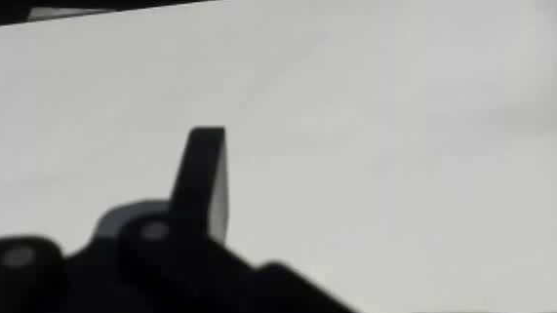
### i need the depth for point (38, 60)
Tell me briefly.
About 19.7 inches.

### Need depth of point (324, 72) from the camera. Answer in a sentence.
That's 20.9 inches.

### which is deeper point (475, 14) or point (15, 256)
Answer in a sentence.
Point (475, 14) is farther.

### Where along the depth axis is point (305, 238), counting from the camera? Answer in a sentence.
That's 21.0 inches.

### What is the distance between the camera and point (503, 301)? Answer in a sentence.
Its depth is about 22.2 inches.

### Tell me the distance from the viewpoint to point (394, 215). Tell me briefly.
21.4 inches or so.

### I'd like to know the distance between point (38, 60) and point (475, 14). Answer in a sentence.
I'd say 12.8 inches.

